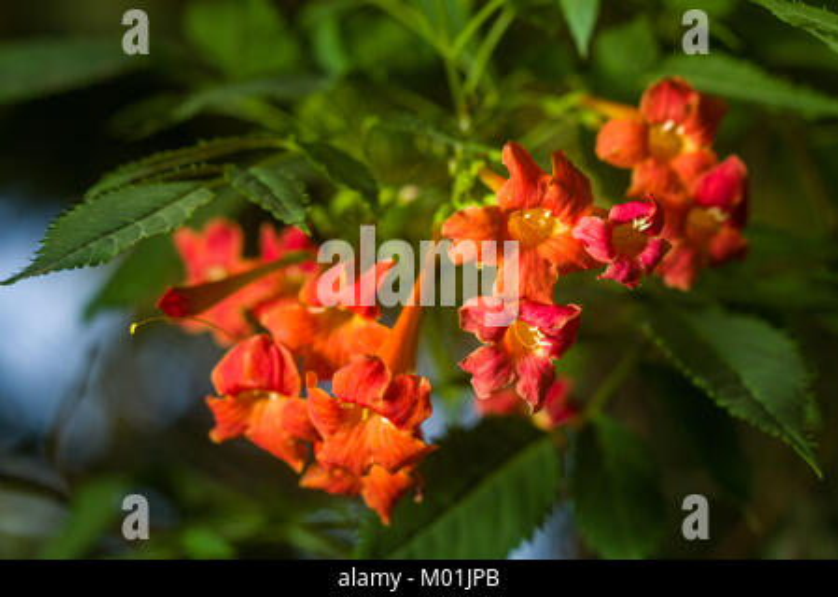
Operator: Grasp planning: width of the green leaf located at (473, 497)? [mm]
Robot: It measures about 32 mm.
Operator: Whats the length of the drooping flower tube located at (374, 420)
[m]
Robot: Approximately 0.048 m.
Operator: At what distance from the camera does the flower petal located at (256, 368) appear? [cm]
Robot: I'd say 27.5 cm.
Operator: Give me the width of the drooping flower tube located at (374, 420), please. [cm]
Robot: I'd estimate 2.8 cm.
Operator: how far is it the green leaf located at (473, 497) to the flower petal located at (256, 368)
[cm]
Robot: 7.1 cm or so.
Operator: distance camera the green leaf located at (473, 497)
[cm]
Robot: 31.2 cm, roughly.
